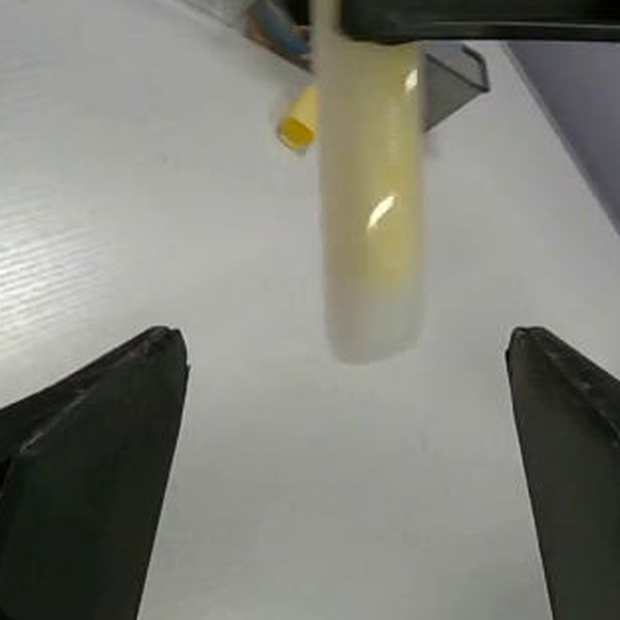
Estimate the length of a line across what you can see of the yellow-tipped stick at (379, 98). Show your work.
Actual span ≈ 2.0 cm
Endpoints: (317, 102), (420, 97)
Apparent span = √((420 - 317)² + (102 - 97)²) = 103 px
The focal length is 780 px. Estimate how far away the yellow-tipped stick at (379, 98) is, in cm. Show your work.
Distance from the camera = focal length · actual span / apparent span = 780 · 2.0 / 103 = 15.1 cm
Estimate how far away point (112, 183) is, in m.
0.382
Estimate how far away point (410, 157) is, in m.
0.157
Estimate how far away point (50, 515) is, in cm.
9.0
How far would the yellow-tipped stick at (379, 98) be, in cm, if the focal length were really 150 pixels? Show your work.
Distance from the camera = focal length · actual span / apparent span = 150 · 2.0 / 103 = 2.9 cm
